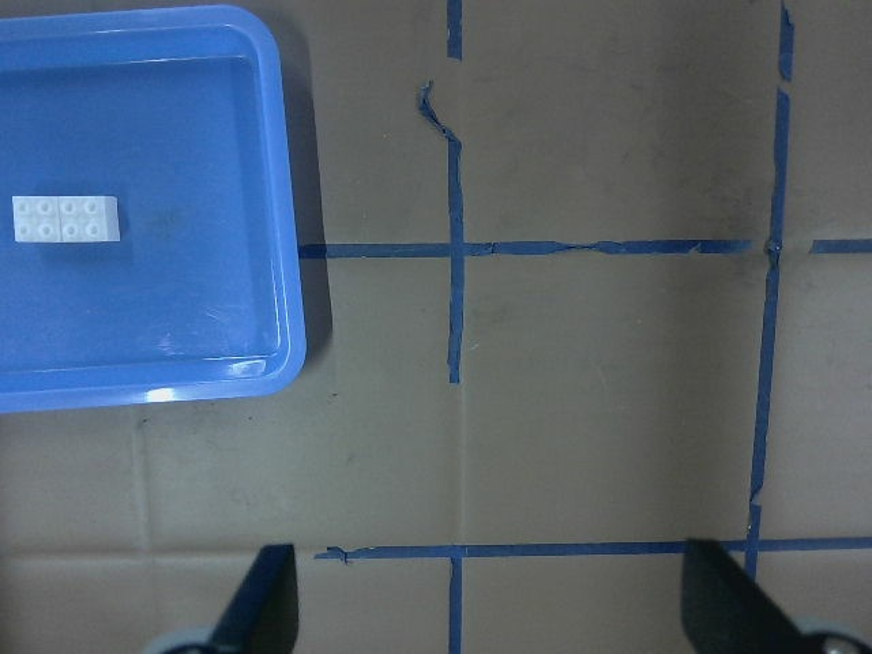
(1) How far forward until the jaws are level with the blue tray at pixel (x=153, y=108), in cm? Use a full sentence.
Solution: Projected onto the approach axis, the distance from the fingertips to the blue tray at pixel (x=153, y=108) comes to 31.2 centimetres.
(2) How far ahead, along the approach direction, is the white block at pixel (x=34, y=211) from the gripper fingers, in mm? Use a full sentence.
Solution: The white block at pixel (x=34, y=211) lies ahead of the gripper tips, along the gripper axis, by 294 millimetres.
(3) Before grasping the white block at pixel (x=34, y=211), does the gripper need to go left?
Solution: yes
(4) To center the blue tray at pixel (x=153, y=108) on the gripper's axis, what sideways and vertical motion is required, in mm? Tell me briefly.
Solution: It's 216 millimetres to the left and 180 millimetres up.
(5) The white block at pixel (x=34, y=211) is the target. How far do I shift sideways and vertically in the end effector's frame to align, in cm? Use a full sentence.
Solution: The gripper should go 29.6 centimetres to the left and 10.6 centimetres up.
